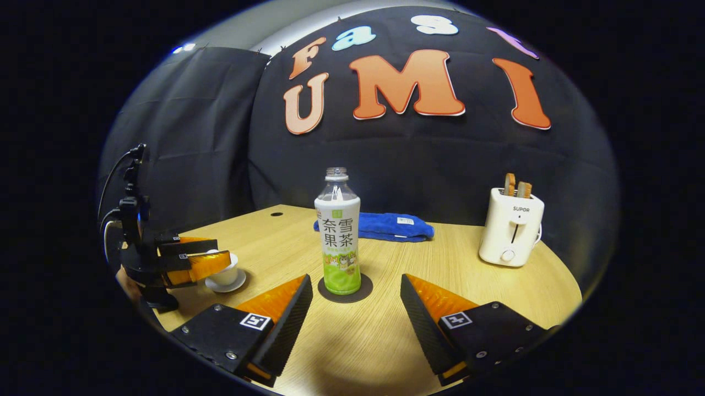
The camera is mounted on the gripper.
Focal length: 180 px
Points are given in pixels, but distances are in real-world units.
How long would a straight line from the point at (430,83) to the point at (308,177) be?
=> Roughly 22.0 inches.
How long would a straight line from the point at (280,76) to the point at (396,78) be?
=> Roughly 24.9 inches.
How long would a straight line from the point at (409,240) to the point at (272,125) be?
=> Roughly 30.3 inches.
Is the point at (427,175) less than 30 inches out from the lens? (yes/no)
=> Yes.
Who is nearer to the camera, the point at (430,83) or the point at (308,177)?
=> The point at (430,83).
